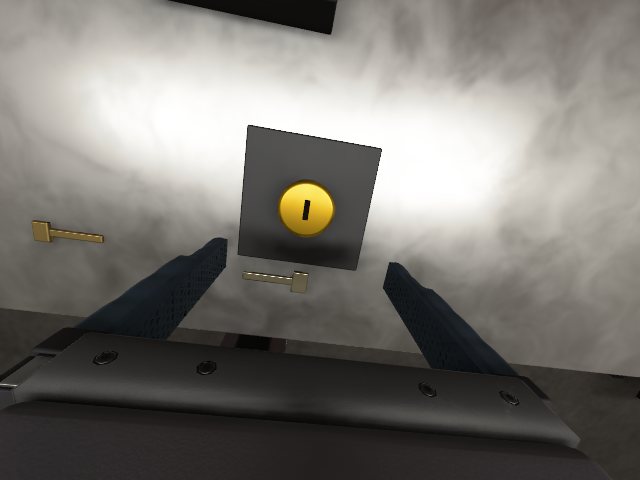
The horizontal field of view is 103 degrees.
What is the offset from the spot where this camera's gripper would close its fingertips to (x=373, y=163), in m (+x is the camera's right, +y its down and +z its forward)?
(0.062, -0.094, 0.043)

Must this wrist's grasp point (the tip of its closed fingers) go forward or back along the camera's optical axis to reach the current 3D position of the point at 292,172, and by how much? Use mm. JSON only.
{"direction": "forward", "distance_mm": 43}

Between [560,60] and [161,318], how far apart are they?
0.381 m

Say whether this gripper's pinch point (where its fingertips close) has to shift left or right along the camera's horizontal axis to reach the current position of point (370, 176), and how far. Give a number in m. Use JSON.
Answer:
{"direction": "right", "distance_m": 0.059}

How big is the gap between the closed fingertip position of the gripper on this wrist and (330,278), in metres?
0.093

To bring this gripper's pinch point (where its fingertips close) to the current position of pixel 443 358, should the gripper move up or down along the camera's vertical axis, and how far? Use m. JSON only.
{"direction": "down", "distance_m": 0.036}

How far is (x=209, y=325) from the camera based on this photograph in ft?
0.999

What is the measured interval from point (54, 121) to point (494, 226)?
1.484 ft

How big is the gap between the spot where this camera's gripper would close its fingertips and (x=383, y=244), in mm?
113

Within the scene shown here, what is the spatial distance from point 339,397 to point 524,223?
320 mm

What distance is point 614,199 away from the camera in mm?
282

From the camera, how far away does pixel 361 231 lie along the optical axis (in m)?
0.270

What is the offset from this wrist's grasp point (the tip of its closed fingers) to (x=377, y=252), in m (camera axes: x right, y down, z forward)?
(0.074, -0.006, 0.081)

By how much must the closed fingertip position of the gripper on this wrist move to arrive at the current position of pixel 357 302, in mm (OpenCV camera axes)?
(54, 55, 97)

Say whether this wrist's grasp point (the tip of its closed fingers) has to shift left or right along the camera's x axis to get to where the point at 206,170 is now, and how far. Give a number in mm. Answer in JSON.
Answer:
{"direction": "left", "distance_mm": 104}

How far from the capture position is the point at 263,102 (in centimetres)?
24.0

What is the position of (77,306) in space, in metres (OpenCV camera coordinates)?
(-0.275, 0.075, 0.290)

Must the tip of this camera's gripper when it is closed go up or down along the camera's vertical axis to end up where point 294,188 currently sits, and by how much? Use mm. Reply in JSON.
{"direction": "up", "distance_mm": 64}

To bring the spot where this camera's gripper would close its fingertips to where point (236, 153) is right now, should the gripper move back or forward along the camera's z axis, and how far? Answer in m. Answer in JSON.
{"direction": "forward", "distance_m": 0.045}

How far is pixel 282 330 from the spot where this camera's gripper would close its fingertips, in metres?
0.142
